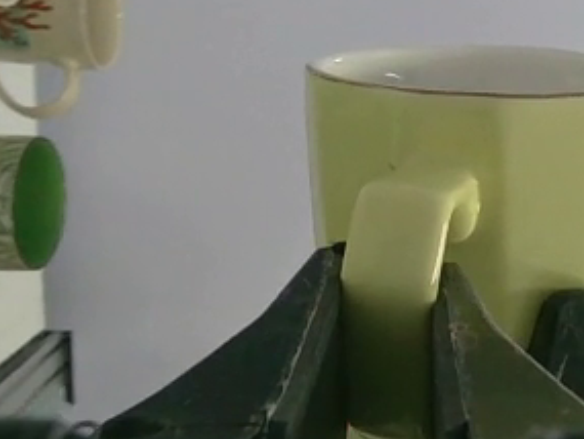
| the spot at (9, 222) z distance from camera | 23 in |
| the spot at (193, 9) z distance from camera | 35 in |
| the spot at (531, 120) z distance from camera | 5 in |
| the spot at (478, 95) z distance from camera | 5 in |
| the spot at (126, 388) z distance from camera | 40 in |
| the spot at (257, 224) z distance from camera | 37 in |
